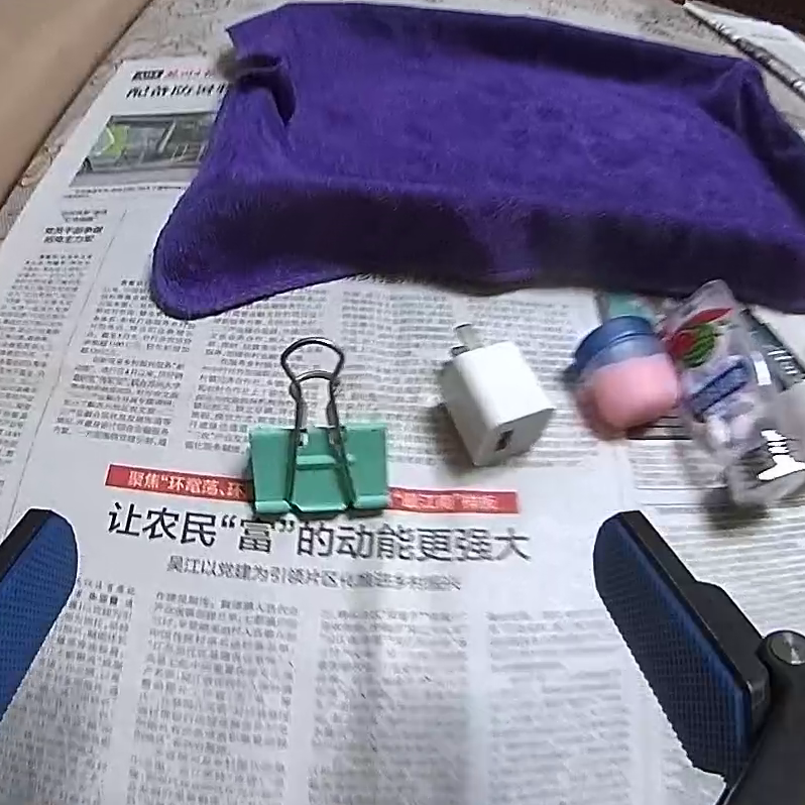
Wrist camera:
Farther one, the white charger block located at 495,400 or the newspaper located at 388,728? the white charger block
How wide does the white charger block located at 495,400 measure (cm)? 2.9 centimeters
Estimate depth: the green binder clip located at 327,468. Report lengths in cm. 18.3 centimeters
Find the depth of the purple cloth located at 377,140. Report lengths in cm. 30.9 centimeters
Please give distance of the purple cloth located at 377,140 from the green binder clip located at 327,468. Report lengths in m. 0.190 meters
